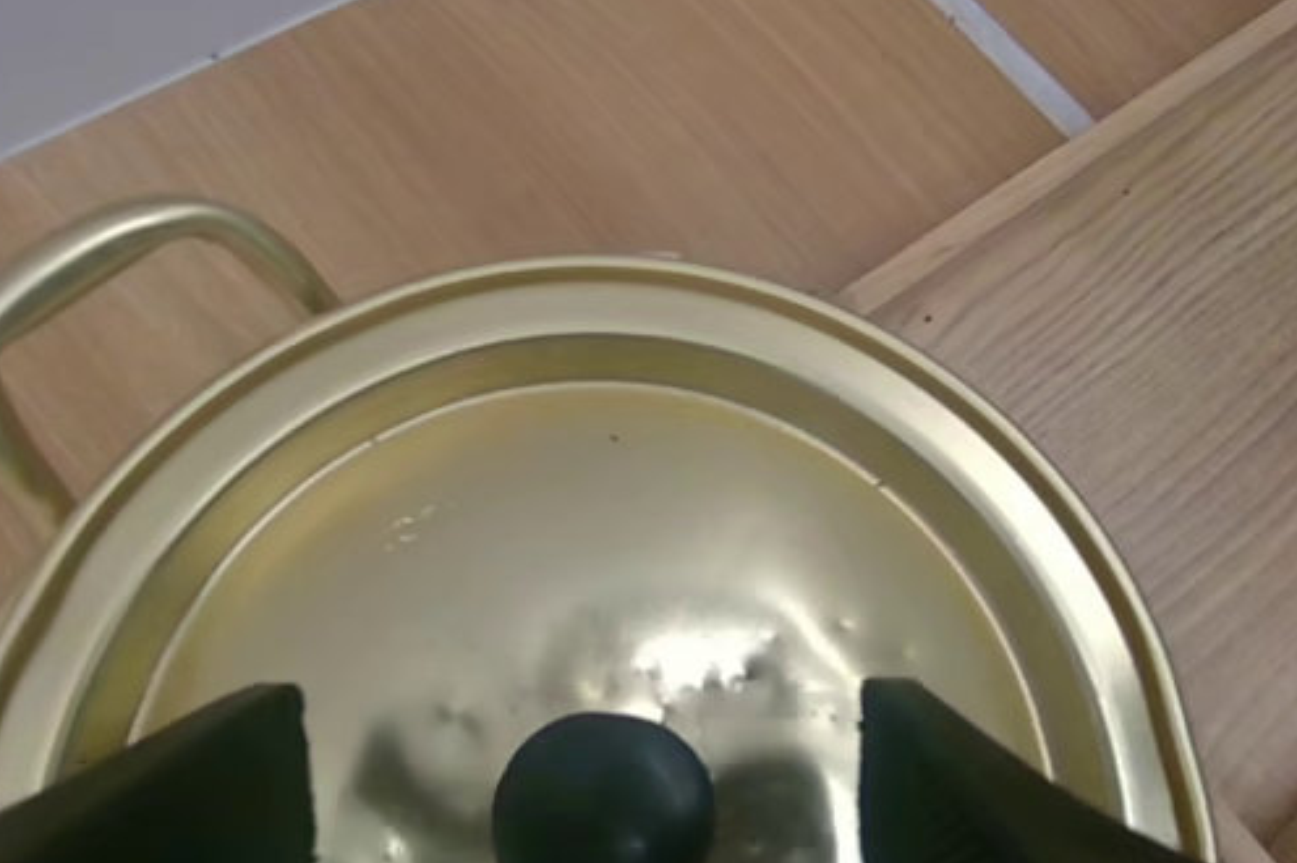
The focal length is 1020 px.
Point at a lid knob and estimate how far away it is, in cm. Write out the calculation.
Pixel: (605, 819)
Opposite edges: (492, 825), (715, 825)
Apparent size = 715 - 492 = 223 px
True size ≈ 2.6 cm
Depth = focal length * true size / apparent size = 1020 * 2.6 / 223 = 11.9 cm
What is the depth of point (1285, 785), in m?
0.23
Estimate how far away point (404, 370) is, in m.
0.15
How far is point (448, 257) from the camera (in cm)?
24.9
